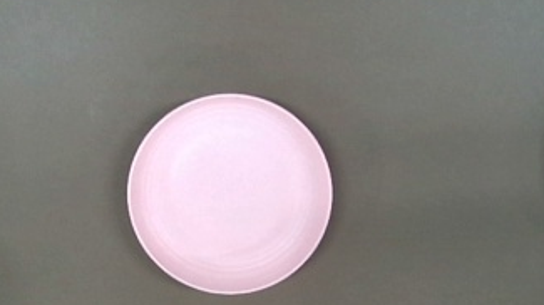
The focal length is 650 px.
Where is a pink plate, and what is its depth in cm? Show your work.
Position in the image: (230, 191)
Opposite edges: (128, 194), (332, 194)
Span in pixels = 332 − 128 = 204 px
Physical span ≈ 20.4 cm
Distance = focal length × physical span ÷ span in pixels = 650 × 20.4 ÷ 204 = 65.0 cm
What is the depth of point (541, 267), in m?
0.679
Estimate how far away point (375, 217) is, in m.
0.671
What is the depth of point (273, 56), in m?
0.649
